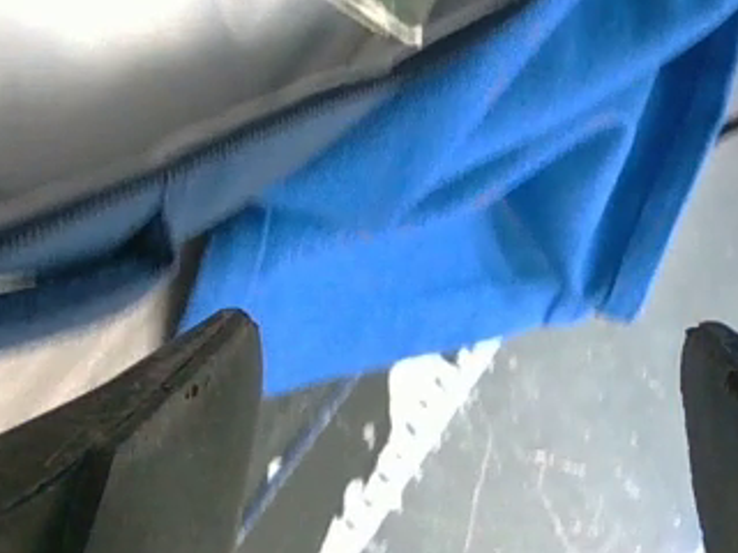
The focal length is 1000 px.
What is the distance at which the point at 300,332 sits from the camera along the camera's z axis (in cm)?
34.5

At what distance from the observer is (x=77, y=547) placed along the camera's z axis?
86 millimetres

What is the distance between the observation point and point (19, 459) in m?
0.092

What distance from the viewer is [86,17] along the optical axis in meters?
0.269

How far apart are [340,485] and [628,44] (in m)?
0.199

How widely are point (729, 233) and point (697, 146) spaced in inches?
9.10

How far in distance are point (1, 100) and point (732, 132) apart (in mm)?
416

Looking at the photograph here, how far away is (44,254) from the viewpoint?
20.7 centimetres

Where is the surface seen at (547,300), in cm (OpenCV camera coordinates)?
(8.0, 1.0, 43.9)

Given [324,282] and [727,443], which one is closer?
[727,443]

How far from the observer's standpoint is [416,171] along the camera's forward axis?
0.954 ft

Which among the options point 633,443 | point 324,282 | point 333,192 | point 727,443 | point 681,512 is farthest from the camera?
point 681,512

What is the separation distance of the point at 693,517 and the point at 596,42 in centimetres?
45.0

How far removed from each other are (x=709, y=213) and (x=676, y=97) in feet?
0.683

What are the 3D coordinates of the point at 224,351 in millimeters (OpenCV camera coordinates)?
(-17, 9, 129)

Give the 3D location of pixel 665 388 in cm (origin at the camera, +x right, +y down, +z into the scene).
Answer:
(17.6, 6.6, 57.9)

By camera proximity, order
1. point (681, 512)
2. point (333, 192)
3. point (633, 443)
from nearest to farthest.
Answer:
point (333, 192) < point (633, 443) < point (681, 512)

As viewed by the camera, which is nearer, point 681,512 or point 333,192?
point 333,192

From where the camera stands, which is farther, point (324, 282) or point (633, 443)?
point (633, 443)

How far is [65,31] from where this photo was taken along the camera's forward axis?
0.874ft

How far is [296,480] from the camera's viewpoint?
0.376 metres

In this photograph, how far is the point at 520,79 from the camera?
31.1 cm

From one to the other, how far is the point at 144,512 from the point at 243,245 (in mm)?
213
